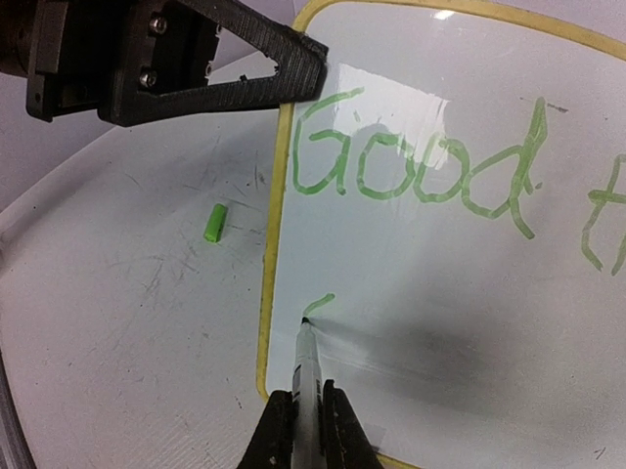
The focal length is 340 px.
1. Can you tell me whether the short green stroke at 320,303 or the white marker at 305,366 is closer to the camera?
the white marker
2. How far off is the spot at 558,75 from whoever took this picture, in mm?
about 75 millimeters
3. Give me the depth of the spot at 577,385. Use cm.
about 9.5 centimeters
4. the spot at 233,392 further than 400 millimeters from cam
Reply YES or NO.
NO
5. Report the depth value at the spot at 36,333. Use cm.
about 25.4 centimeters
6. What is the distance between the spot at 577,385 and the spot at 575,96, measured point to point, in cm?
about 10.8 centimeters
